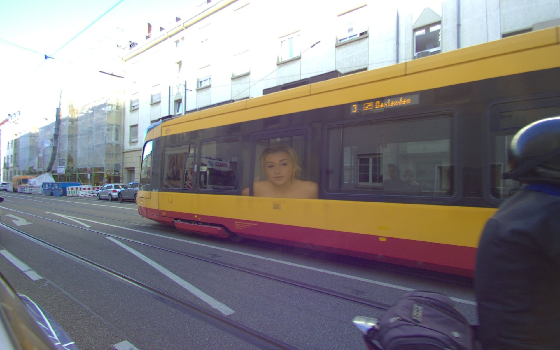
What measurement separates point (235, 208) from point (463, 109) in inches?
177

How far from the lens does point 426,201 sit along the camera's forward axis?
401 cm

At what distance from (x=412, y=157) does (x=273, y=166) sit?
8.66 feet

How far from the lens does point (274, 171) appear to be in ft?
19.5

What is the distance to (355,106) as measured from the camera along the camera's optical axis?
4.77m

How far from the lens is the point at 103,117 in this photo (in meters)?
30.3

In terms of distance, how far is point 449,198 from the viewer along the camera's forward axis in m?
3.84

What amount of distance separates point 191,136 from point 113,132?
2723cm

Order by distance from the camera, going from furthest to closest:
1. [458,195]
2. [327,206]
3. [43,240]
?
[43,240] → [327,206] → [458,195]

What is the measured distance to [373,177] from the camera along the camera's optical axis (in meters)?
6.23

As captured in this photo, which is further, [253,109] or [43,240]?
[43,240]

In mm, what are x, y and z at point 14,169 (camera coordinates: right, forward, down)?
(-56552, 63012, -1010)

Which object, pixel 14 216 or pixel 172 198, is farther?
pixel 14 216

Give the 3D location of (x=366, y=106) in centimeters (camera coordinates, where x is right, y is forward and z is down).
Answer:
(145, 466, -106)

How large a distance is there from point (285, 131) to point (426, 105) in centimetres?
250

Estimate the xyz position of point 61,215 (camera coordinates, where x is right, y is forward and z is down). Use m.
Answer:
(-9.62, 13.06, 1.83)

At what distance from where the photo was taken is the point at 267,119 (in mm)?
5970

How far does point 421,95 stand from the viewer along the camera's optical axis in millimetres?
4202

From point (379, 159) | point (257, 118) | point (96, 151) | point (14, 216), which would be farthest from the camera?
point (96, 151)

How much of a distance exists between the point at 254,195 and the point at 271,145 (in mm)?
1073

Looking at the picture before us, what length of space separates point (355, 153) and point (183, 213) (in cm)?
492

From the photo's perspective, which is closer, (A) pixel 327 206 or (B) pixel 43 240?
(A) pixel 327 206

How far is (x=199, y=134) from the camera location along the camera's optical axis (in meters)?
7.28
